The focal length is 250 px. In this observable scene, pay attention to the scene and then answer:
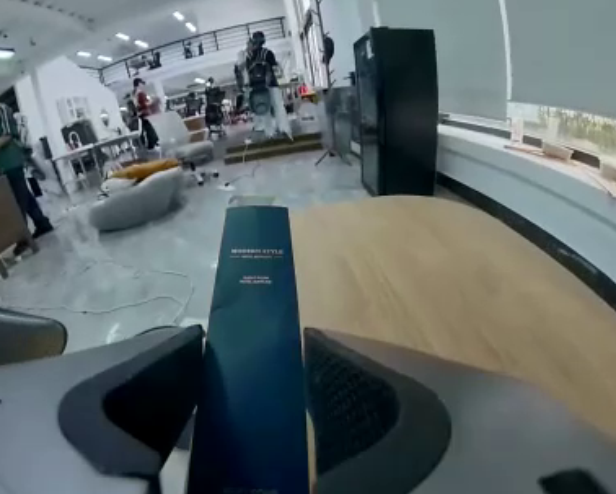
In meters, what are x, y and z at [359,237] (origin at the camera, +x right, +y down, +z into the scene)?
(0.095, -0.017, 0.458)

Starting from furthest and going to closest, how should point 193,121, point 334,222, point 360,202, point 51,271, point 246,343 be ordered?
point 193,121 → point 51,271 → point 360,202 → point 334,222 → point 246,343

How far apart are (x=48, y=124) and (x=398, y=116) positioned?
213.86 inches

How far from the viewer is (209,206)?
1.87 metres

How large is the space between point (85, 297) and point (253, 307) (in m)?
1.42

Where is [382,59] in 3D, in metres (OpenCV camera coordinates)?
(0.446, -0.987, 1.111)

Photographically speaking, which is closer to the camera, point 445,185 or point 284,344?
point 284,344

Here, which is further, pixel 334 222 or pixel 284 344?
pixel 334 222

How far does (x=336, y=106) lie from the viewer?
224.3 centimetres

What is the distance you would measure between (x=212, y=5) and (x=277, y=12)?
1.45 m

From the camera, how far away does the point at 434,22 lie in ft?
4.47

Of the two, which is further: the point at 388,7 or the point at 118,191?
the point at 388,7

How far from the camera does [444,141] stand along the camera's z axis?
1.56 meters

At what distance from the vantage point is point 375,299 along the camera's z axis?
0.33 m

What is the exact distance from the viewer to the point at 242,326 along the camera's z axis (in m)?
0.10

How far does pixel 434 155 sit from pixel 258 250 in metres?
1.65

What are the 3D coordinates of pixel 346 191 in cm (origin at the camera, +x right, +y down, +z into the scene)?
(29.6, -41.2, 184.2)

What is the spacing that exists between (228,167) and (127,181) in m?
1.64

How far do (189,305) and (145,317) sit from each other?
7.76 inches

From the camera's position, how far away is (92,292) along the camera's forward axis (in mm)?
990

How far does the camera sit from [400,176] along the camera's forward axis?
58.89 inches

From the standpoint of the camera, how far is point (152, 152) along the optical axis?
3.48 metres

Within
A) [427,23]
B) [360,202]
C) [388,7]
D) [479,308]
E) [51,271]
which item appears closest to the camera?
[479,308]
